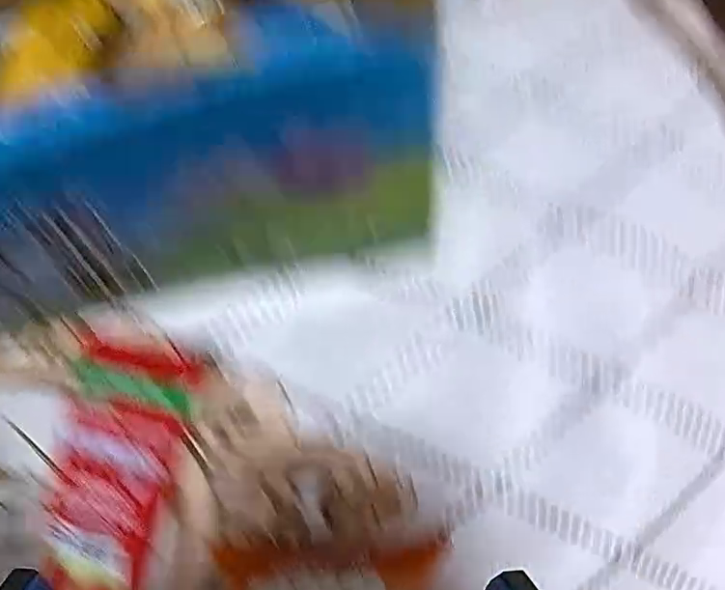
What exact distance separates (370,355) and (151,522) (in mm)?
106

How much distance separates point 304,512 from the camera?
206 mm

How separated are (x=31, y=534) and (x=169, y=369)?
0.10 meters

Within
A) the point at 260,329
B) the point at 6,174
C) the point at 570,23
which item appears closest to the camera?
the point at 6,174

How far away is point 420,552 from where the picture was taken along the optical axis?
0.20 metres

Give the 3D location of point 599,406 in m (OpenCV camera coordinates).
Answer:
(0.088, 0.037, 0.205)

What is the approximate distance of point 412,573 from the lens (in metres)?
0.20

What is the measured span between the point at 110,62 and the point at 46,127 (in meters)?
0.14

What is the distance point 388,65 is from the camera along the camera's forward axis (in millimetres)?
147

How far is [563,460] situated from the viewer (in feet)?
0.66

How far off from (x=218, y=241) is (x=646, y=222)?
16.7 cm

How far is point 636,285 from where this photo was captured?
0.22 m

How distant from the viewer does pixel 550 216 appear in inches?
9.01

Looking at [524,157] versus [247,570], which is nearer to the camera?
[247,570]

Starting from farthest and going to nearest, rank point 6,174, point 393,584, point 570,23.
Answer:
1. point 570,23
2. point 393,584
3. point 6,174

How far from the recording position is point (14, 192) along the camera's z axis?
0.16 metres

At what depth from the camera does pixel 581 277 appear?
0.721ft

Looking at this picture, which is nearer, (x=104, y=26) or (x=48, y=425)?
(x=48, y=425)

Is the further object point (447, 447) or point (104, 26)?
point (104, 26)

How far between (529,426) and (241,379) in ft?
0.36

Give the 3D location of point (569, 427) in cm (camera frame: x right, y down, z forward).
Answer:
(7.6, 4.5, 20.5)

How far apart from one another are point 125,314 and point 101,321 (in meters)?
0.01

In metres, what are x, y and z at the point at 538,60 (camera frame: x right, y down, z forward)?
(0.085, -0.112, 0.260)
